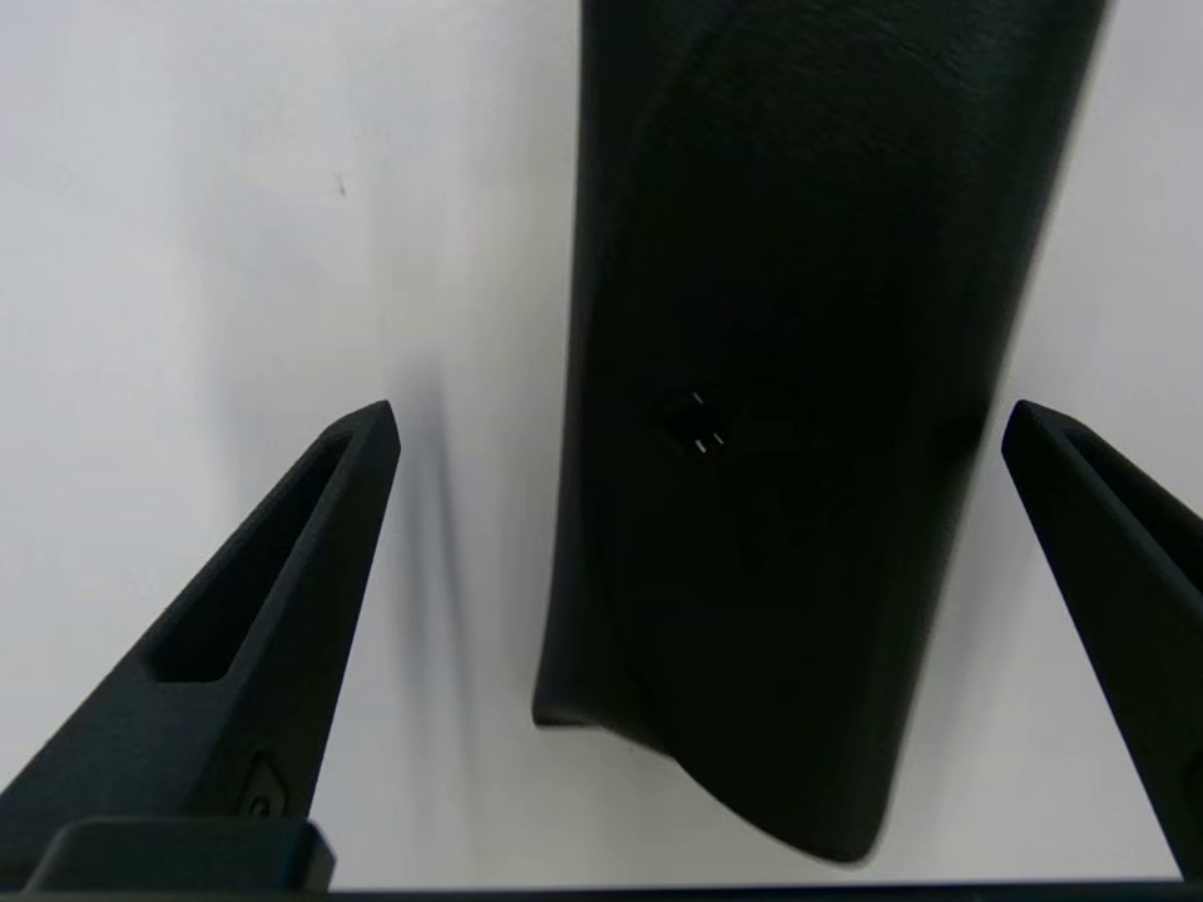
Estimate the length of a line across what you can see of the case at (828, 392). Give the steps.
Real span ≈ 6.4 cm
Edge pixels: (572, 322), (983, 435)
Span in pixels = √((983 − 572)² + (435 − 322)²) = 426 px
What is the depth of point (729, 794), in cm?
14.7
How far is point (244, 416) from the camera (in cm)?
14.8
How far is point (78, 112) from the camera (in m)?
0.126
